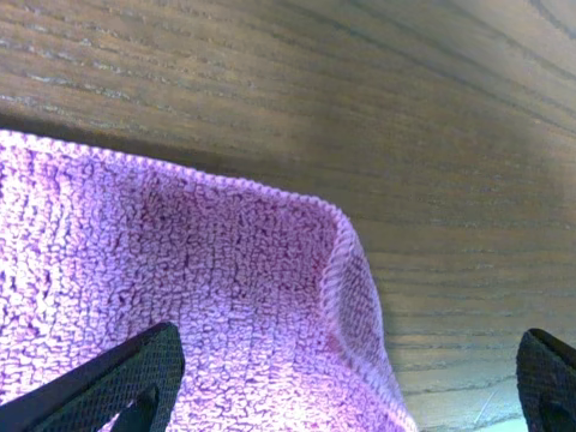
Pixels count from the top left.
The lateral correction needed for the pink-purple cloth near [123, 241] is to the left.
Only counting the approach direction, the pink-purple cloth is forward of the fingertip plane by 2.3 centimetres.
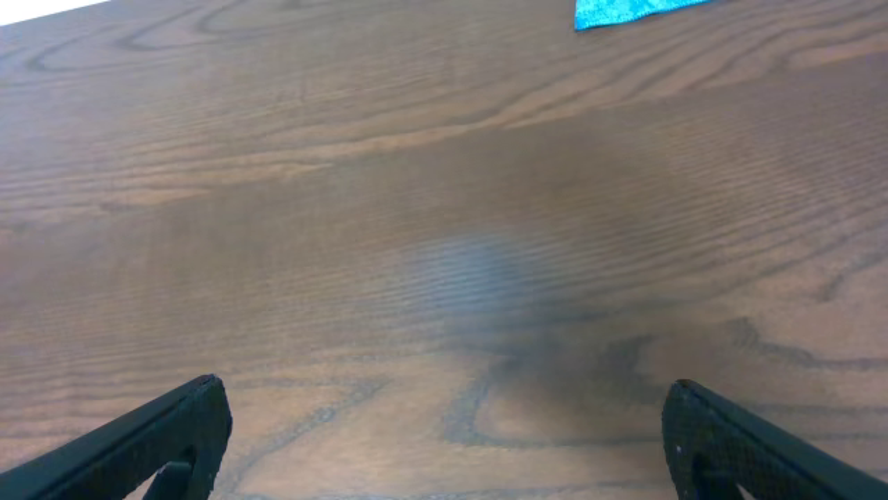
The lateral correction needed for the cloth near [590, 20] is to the right.
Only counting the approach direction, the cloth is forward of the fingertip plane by 37.0 centimetres.
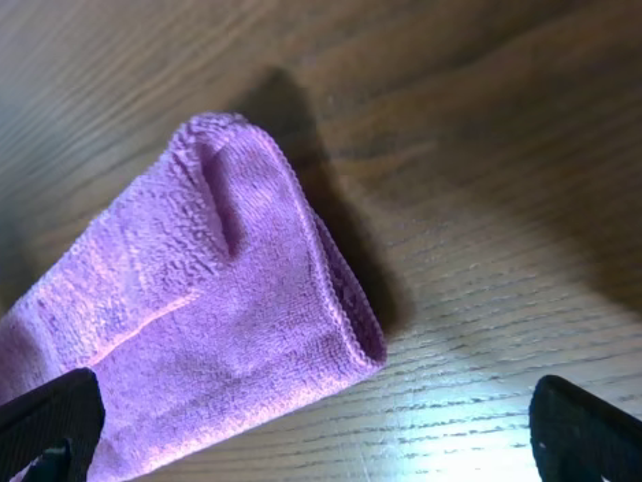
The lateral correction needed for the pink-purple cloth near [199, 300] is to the left.
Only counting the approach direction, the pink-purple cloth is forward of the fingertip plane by 8.7 centimetres.
